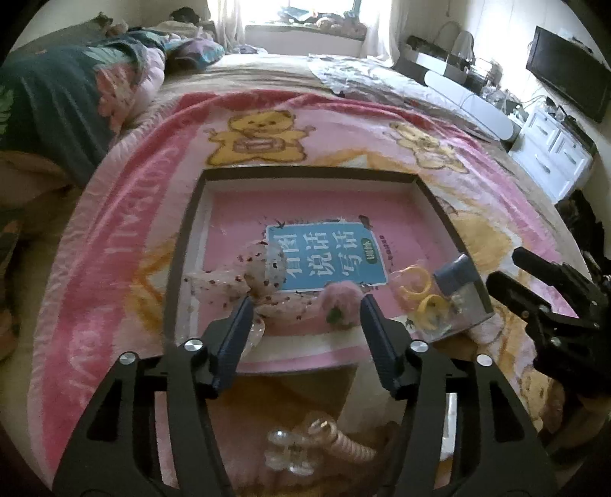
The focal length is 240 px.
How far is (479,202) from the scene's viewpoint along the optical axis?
1.179ft

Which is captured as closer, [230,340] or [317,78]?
[230,340]

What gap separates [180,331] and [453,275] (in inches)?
10.50

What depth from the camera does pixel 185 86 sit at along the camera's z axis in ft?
2.03

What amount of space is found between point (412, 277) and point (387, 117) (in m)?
0.47

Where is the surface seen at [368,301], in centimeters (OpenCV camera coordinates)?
(3.1, 2.8, 11.0)

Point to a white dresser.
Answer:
(550, 156)

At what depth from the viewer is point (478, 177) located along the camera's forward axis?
0.42 m

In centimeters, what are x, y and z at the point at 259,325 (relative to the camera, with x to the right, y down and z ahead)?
(-3.3, 6.0, 16.4)

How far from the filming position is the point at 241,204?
0.28 metres

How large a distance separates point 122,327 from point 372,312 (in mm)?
224

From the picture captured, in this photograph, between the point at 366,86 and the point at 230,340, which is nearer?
the point at 230,340

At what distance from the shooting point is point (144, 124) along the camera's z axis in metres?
0.35

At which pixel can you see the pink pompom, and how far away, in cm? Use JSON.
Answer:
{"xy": [341, 301], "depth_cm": 18.1}

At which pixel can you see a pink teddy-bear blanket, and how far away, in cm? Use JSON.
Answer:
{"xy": [160, 214], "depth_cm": 25.8}

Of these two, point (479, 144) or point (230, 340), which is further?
point (479, 144)

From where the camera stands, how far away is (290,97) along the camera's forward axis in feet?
1.62

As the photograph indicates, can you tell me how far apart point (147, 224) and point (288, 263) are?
186 mm

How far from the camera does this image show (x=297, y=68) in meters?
0.85

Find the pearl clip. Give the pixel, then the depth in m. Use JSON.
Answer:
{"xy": [324, 445], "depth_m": 0.113}

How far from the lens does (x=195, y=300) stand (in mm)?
196
